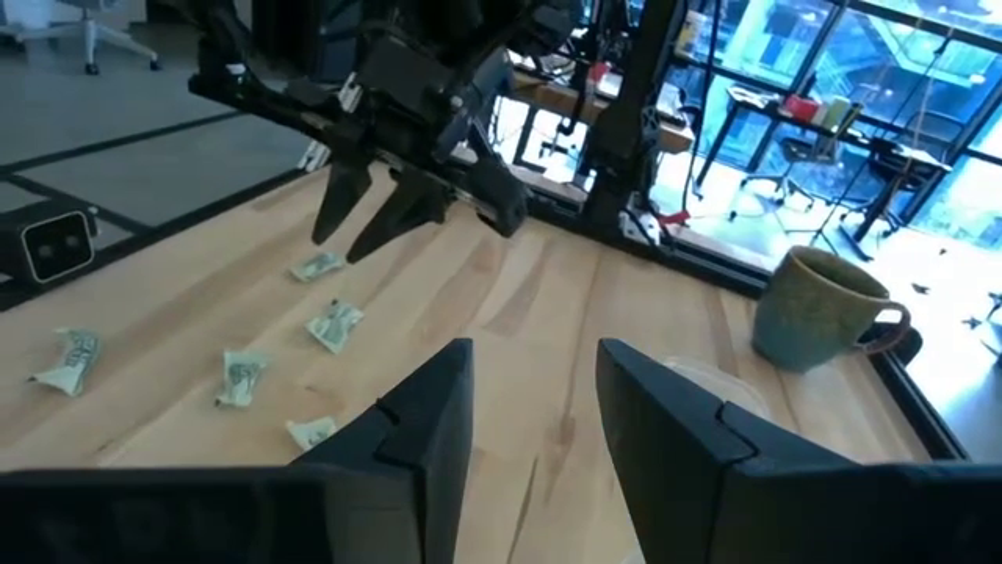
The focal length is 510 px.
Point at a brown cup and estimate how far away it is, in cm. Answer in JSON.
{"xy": [822, 303], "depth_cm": 48.7}
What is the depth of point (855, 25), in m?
3.607
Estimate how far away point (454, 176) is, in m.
0.348
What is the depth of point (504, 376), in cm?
41.5
